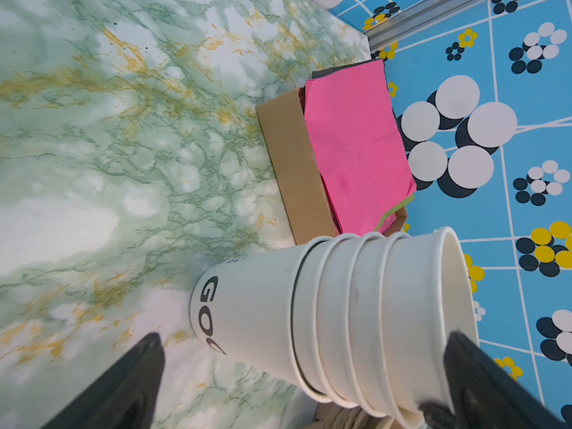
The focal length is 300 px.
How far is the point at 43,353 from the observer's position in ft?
0.595

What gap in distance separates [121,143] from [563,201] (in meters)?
0.638

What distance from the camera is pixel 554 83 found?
44.8 centimetres

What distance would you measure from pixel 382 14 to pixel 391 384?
61.3cm

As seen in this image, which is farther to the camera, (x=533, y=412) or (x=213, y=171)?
(x=213, y=171)

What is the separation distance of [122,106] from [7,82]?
5.9 centimetres

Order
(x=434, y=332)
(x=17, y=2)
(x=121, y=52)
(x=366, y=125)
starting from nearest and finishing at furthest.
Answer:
(x=434, y=332), (x=17, y=2), (x=121, y=52), (x=366, y=125)

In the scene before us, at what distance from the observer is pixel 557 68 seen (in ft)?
1.450

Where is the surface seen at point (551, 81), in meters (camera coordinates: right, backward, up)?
(0.441, -0.451, 0.205)

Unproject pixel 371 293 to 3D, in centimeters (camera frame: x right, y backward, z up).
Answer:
(3.9, -13.7, -3.2)

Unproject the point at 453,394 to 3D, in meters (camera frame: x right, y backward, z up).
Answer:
(0.050, -0.093, -0.049)

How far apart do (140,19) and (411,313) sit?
10.41 inches

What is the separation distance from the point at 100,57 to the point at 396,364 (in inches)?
9.76

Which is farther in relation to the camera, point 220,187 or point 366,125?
point 366,125

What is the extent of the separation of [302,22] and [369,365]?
40.6 centimetres

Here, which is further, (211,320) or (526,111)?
(526,111)

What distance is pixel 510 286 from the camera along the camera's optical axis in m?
0.552

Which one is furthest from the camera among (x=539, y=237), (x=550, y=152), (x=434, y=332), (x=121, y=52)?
(x=539, y=237)

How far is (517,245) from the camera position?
0.531 m

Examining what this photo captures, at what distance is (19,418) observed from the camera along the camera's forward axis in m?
0.174

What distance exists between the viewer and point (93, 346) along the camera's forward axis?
0.652ft

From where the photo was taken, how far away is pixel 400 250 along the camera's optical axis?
5.67 inches

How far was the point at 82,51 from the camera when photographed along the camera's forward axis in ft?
0.642
